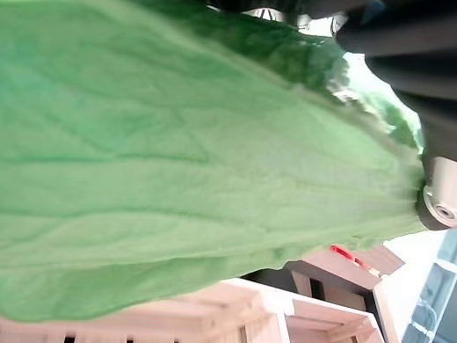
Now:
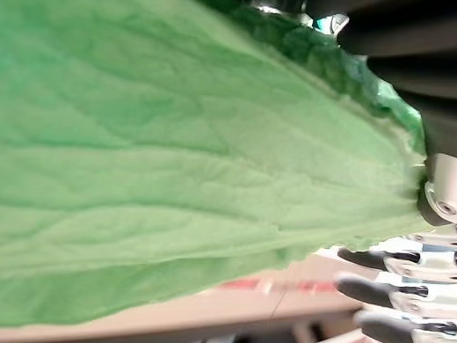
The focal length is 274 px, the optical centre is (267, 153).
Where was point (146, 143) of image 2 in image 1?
moved
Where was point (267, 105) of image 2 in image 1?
moved
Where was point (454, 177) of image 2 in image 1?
on the gripper
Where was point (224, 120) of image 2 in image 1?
moved
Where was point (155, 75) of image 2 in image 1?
moved
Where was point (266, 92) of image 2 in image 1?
moved
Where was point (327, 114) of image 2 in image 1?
moved
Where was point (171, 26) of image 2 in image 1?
moved
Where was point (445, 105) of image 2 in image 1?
on the gripper
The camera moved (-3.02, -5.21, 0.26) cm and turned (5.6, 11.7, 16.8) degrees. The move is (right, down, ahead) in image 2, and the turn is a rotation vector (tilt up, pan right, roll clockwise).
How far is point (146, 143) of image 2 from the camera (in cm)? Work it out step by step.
Match in image 1: it moved, so can't triangulate
Estimated depth ≈ 7.3 cm
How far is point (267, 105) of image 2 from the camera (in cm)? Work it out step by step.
Match in image 1: it moved, so can't triangulate
Estimated depth ≈ 8.2 cm
